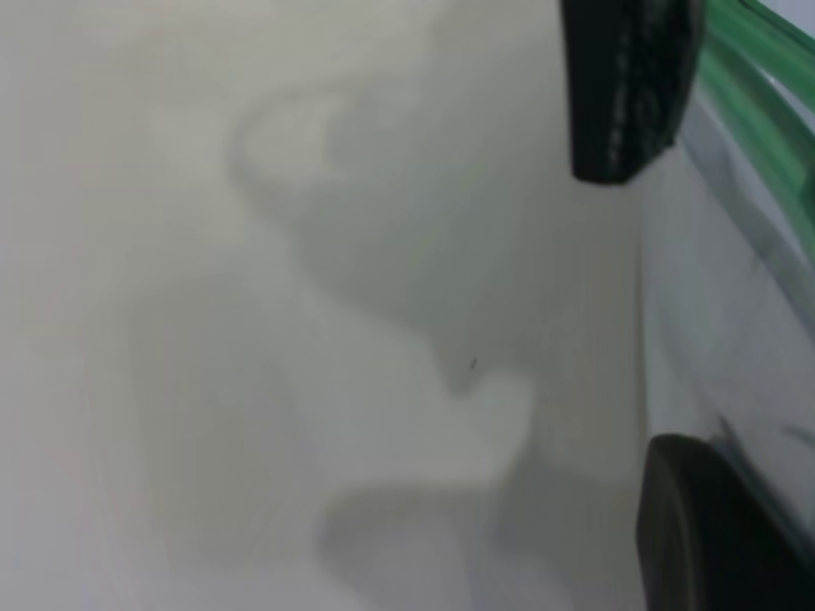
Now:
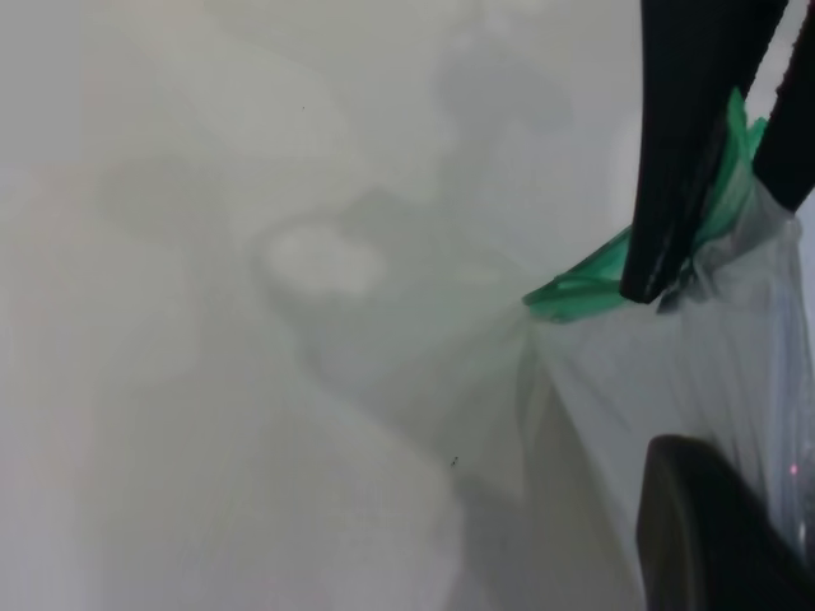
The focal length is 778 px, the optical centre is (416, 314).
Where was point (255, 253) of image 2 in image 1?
[218, 170]
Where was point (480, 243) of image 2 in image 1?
[468, 116]
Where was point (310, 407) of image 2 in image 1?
[304, 334]
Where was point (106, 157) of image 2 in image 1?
[39, 84]
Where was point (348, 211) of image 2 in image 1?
[313, 103]
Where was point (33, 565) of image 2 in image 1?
[48, 538]
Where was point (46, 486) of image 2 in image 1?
[46, 456]
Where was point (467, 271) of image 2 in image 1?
[457, 152]
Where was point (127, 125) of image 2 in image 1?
[55, 43]
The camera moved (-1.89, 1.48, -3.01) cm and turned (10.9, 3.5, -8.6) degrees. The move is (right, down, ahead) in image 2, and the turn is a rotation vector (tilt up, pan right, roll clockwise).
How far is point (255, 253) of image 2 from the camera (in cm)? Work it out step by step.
In image 1: (218, 170)
Lens distortion: small
Without the rotation = (218, 170) rotated by (-10.9, -3.5, 8.6) degrees = (184, 287)
Disparity in x = 184 − 255 = -71 px
Pixels from centre = 184 − 416 = -232 px
Depth = (focal length × move right − pixels from centre × move ahead) / disparity = (778 × (-1.89) − (-232) × (-3.01)) / (-71) = (-1470.42 − 698.32) / (-71) = -2168.74 / (-71) = 30.5 cm
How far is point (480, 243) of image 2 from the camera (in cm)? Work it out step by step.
In image 1: (468, 116)
Lens distortion: small
Without the rotation = (468, 116) rotated by (-10.9, -3.5, 8.6) degrees = (437, 274)
Disparity in x = 437 − 480 = -43 px
Pixels from centre = 437 − 416 = 21 px
Depth = (focal length × move right − pixels from centre × move ahead) / disparity = (778 × (-1.89) − 21 × (-3.01)) / (-43) = (-1470.42 − (-63.21)) / (-43) = -1407.21 / (-43) = 32.7 cm
